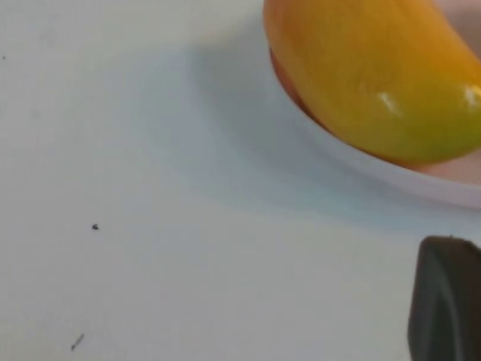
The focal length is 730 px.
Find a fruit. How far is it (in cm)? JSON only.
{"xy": [373, 59], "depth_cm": 26.7}
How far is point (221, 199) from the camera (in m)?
0.295
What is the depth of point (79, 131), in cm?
33.3
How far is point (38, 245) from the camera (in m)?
0.285
